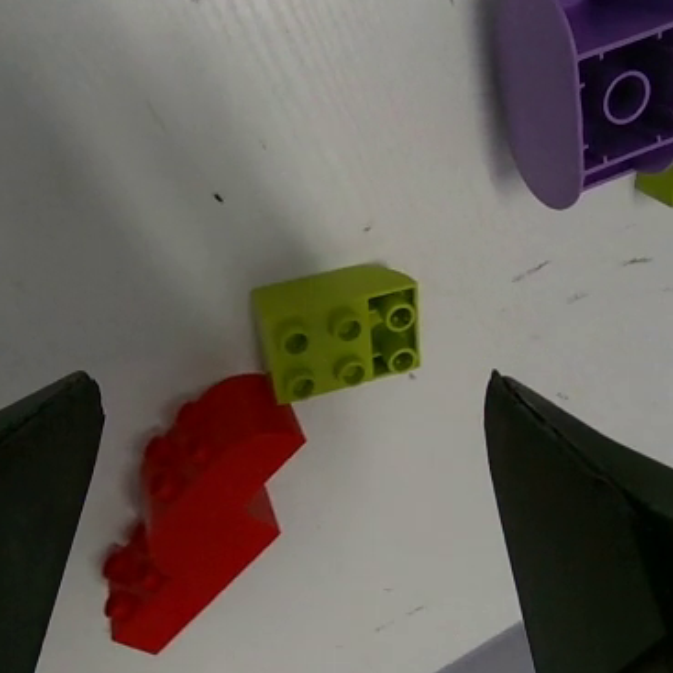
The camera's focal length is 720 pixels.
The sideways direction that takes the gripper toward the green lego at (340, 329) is right.
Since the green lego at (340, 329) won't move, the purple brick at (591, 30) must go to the left in the image to meet it.
